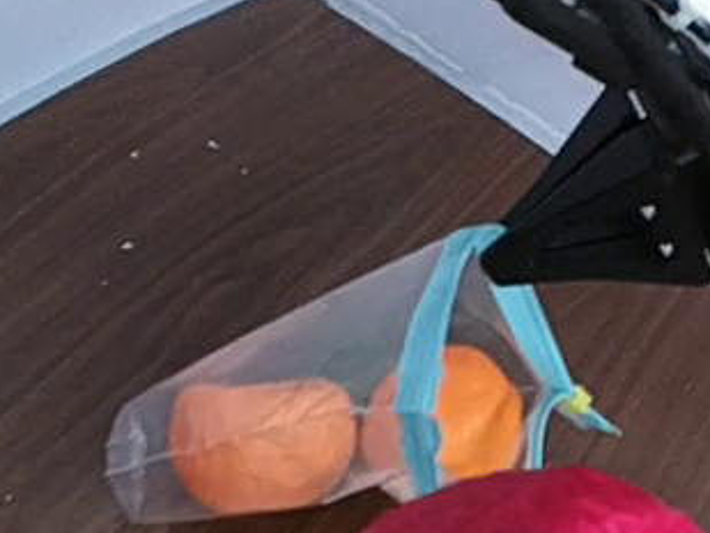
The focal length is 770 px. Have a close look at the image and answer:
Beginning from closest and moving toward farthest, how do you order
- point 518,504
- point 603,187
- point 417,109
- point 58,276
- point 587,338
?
point 518,504 < point 603,187 < point 58,276 < point 587,338 < point 417,109

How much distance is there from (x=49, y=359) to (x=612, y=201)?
1.122 feet

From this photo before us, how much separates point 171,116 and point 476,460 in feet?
1.310

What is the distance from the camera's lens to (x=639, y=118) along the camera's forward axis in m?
0.231

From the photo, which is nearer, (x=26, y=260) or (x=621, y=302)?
(x=26, y=260)

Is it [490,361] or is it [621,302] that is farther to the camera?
[621,302]

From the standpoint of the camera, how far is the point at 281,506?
1.006 ft

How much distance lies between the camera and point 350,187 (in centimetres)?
57.4

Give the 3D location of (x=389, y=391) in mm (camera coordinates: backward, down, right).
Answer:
(-230, 37, 10)

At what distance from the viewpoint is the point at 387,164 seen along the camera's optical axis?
59.8 centimetres

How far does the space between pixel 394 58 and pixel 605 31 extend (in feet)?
1.720

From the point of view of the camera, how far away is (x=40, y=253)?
1.588ft

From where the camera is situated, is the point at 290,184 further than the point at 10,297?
Yes

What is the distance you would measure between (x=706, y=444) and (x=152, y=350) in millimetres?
376

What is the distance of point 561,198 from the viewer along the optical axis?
0.242m

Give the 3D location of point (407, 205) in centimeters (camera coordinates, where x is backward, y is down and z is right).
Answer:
(-57.3, -4.5, 3.9)

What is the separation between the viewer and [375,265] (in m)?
0.530

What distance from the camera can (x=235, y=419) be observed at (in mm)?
296

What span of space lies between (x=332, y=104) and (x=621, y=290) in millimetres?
276

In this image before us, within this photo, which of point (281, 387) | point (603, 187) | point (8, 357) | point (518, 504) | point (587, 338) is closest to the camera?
point (518, 504)

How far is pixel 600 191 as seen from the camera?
0.755ft

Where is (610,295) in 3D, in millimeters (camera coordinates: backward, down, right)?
(-560, 19, 191)

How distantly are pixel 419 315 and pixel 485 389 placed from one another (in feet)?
0.248
